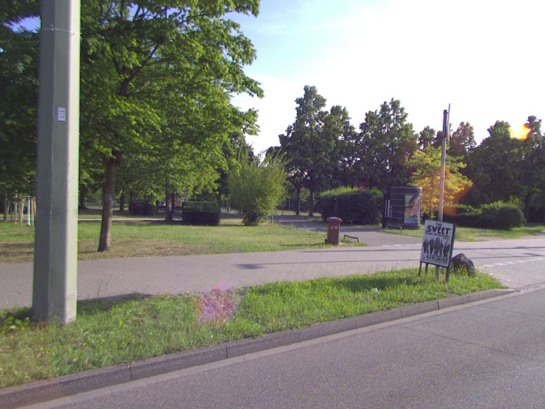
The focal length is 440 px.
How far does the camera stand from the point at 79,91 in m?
5.28

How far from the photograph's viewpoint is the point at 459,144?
5252 centimetres

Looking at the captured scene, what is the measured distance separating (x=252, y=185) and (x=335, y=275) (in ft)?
66.4

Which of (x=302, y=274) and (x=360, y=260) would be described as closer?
(x=302, y=274)

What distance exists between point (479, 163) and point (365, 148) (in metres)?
14.2

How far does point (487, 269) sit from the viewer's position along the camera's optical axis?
1037cm

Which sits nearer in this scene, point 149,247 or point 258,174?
point 149,247

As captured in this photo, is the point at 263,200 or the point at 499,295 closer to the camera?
the point at 499,295

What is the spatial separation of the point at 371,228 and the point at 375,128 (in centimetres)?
2601

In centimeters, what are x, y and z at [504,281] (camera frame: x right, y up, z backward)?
(505, -162, -938)

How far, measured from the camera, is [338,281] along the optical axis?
791 cm

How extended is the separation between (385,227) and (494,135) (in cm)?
3544

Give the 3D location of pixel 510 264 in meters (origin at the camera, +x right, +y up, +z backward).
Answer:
(6.65, -1.59, -12.02)

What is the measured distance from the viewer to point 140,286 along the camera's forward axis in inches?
277

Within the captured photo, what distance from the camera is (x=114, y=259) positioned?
379 inches

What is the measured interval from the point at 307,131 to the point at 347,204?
17.5 meters

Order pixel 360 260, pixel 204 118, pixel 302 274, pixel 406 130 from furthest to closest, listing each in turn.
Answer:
pixel 406 130 > pixel 204 118 > pixel 360 260 > pixel 302 274

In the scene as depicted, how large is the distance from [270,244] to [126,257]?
15.8 ft

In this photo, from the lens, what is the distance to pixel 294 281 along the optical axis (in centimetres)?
745

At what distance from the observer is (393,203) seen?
90.5 ft

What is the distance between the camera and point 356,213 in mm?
31882

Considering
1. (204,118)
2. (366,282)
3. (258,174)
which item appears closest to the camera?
(366,282)

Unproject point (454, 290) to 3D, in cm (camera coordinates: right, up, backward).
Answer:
(332, -149, -788)
